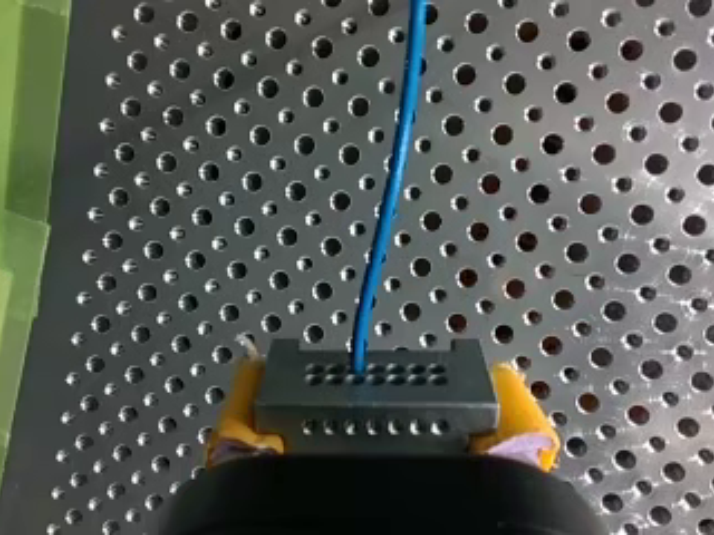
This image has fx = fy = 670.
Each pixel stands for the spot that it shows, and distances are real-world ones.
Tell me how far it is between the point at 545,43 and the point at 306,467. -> 23.1 cm
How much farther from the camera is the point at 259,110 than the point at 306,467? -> 21.0 cm
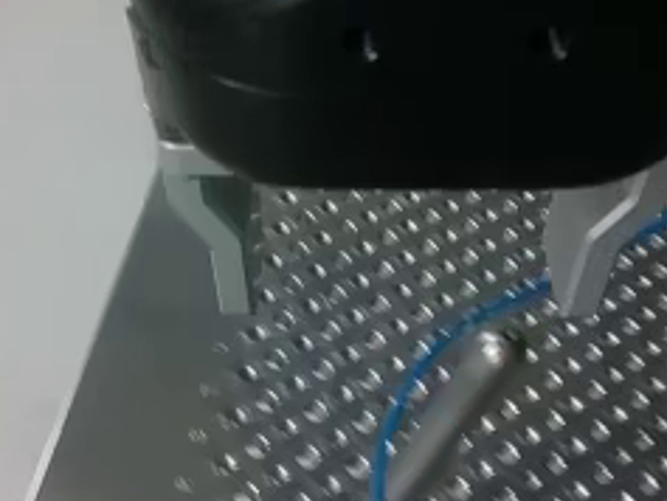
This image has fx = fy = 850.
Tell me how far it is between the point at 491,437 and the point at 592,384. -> 6.0 cm
